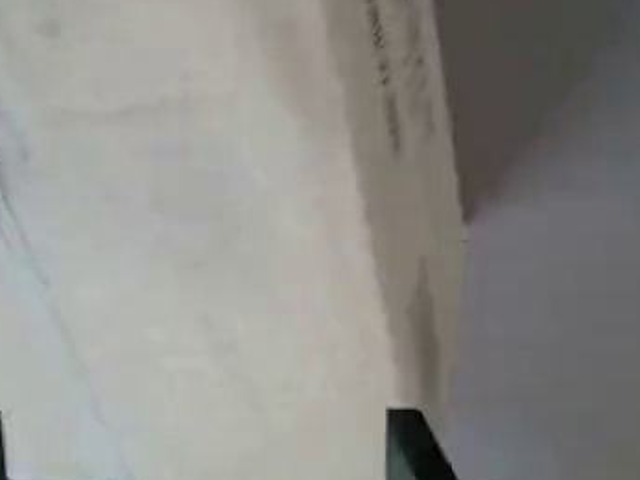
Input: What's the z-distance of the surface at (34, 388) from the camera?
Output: That's 27.3 cm.
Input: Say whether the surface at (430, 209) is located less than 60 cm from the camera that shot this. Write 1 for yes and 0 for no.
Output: 1
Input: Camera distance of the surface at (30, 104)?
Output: It's roughly 20.2 cm from the lens.
